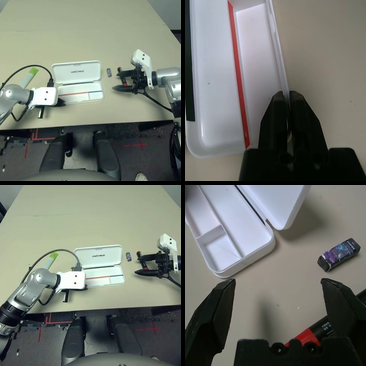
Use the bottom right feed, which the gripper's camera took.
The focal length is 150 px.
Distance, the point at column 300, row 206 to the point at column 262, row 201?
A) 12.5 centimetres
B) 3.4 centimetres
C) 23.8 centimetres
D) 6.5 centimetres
D)
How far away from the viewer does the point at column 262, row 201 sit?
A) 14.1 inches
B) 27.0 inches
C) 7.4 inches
C)
